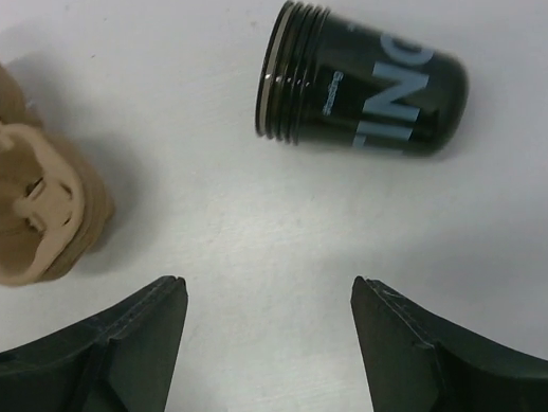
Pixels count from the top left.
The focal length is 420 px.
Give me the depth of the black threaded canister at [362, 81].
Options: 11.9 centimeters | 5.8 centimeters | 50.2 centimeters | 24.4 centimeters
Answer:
24.4 centimeters
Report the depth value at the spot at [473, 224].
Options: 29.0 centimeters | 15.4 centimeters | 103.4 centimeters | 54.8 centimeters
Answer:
29.0 centimeters
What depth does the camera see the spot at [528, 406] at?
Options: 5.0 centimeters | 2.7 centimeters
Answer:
5.0 centimeters
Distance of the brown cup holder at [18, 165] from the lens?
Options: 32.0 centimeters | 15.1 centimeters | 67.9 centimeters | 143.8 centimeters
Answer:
32.0 centimeters
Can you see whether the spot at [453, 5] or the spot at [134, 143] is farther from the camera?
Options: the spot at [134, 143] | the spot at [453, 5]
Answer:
the spot at [134, 143]
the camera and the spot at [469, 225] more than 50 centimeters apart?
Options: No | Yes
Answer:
No
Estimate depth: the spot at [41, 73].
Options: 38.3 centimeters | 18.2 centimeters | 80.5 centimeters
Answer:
38.3 centimeters
